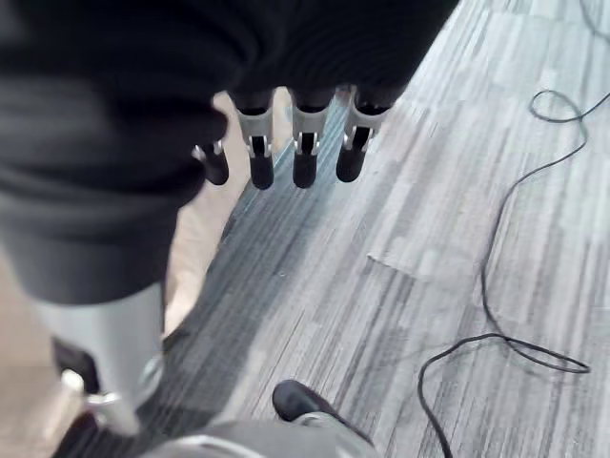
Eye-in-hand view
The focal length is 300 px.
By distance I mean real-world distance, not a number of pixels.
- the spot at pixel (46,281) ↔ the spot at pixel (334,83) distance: 9 centimetres.
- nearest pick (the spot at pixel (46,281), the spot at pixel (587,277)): The spot at pixel (46,281).
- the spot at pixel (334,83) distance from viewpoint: 9 centimetres.
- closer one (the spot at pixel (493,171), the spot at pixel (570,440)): The spot at pixel (570,440).
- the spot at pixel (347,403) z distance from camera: 55 centimetres.
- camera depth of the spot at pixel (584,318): 56 centimetres.
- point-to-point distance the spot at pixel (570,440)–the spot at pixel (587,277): 30 centimetres.
